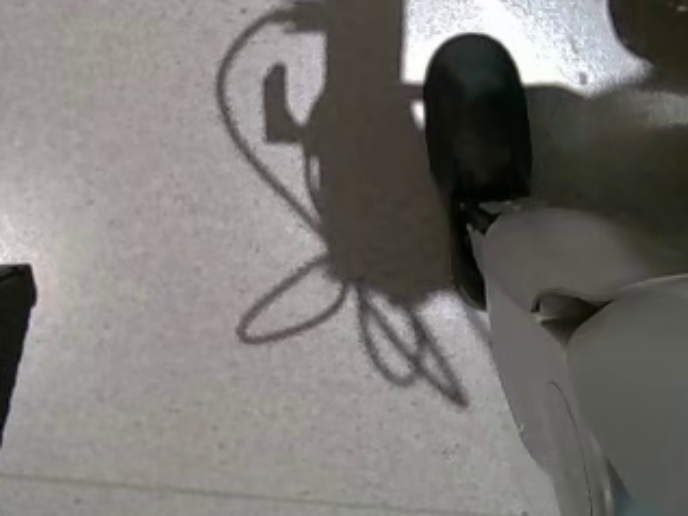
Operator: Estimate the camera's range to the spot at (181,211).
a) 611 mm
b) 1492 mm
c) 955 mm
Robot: a
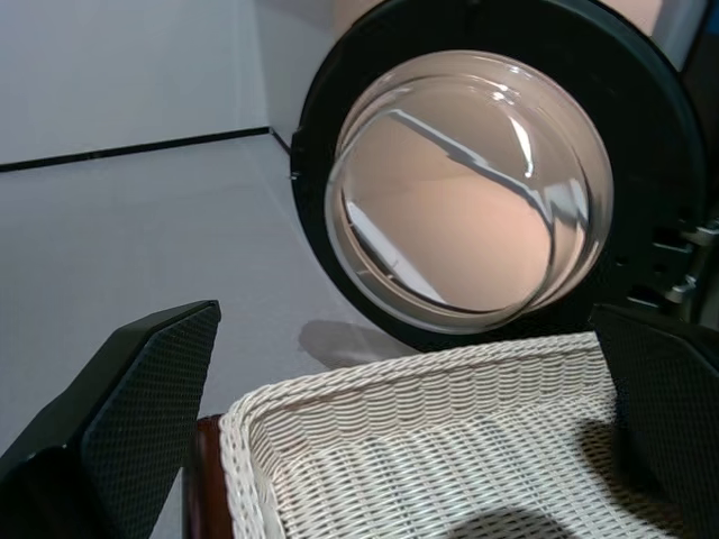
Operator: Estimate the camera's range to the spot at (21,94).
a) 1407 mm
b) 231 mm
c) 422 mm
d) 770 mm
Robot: a
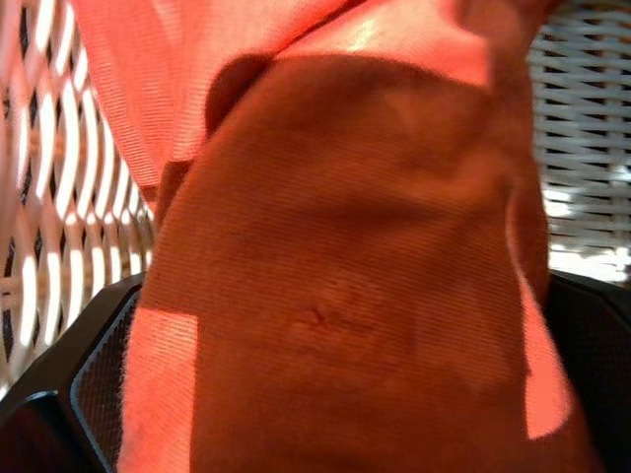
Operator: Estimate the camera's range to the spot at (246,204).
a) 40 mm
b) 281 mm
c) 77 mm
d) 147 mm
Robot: c
